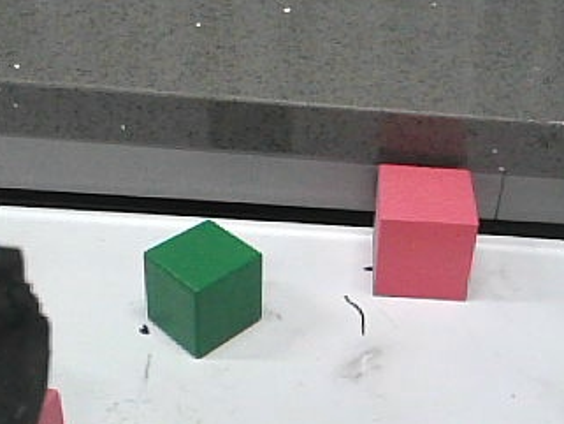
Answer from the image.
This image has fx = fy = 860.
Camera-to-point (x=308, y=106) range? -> 546 mm
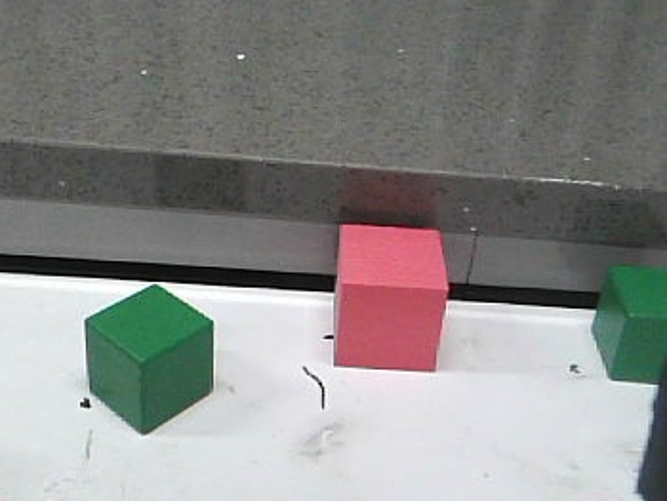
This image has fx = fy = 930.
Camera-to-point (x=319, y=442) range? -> 492 mm
